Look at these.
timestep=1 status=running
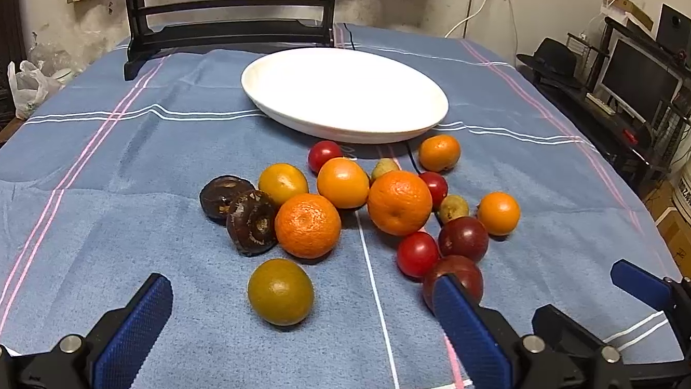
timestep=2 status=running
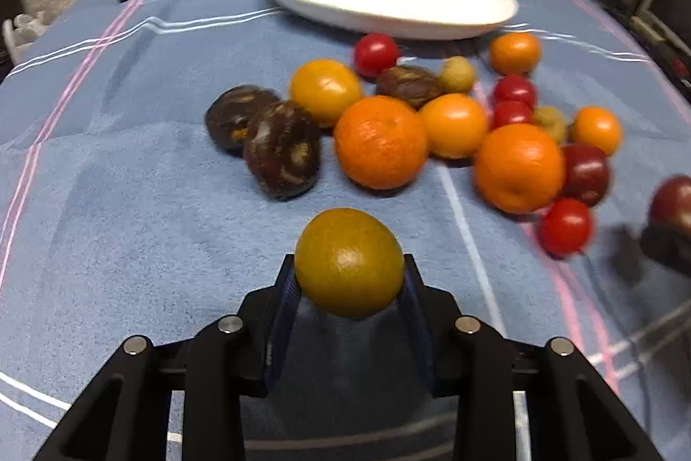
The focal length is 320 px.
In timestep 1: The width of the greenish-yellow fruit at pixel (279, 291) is 4 centimeters.
